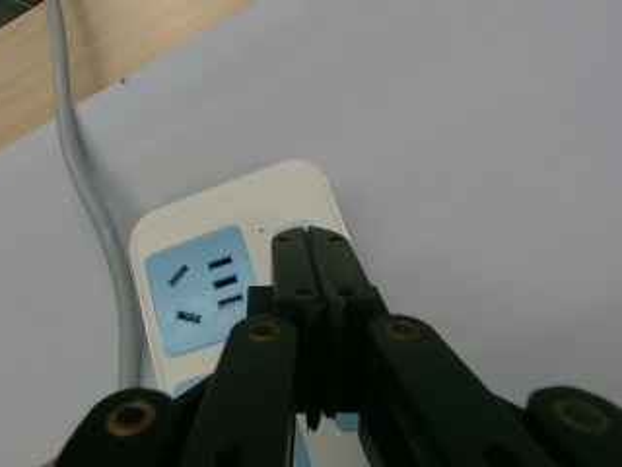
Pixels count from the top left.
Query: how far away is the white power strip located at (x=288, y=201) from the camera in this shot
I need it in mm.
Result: Depth: 135 millimeters.
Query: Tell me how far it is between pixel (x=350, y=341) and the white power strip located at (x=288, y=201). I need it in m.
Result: They're about 0.065 meters apart.
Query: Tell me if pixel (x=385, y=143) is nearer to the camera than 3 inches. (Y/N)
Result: N
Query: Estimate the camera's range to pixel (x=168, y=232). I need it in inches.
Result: It's roughly 5.4 inches from the lens.
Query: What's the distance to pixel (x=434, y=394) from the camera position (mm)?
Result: Somewhere near 59 millimeters.
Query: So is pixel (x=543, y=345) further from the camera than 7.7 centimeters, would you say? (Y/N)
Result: Y
